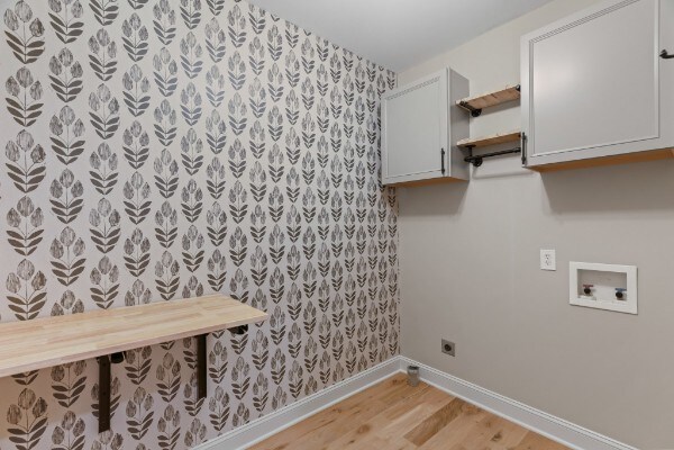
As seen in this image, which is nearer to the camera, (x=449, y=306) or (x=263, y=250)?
(x=263, y=250)

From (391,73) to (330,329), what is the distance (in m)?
2.17

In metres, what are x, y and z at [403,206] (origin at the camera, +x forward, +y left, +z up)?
(2.84, -0.57, 0.16)

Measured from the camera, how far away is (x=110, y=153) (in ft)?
4.99

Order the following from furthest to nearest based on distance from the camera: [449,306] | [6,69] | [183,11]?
[449,306], [183,11], [6,69]

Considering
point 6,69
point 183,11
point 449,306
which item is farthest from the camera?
point 449,306

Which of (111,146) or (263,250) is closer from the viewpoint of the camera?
(111,146)

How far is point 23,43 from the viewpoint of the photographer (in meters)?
1.33

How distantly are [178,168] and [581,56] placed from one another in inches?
83.0

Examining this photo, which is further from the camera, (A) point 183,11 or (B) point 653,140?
(A) point 183,11

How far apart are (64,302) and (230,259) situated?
0.74 m

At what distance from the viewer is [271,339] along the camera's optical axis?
2053 millimetres

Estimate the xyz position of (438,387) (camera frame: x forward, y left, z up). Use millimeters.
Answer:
(2529, -778, -1243)

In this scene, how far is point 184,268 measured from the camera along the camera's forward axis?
5.66ft

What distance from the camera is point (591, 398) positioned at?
183 centimetres

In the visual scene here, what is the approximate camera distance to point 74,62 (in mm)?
1433

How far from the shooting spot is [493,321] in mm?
2250

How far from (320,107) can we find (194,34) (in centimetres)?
88

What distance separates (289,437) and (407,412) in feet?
2.62

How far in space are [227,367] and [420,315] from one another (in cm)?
155

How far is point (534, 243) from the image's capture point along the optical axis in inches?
80.7

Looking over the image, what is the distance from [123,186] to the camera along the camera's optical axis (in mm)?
1551

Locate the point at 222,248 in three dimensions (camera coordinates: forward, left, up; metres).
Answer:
(1.86, 0.64, -0.13)
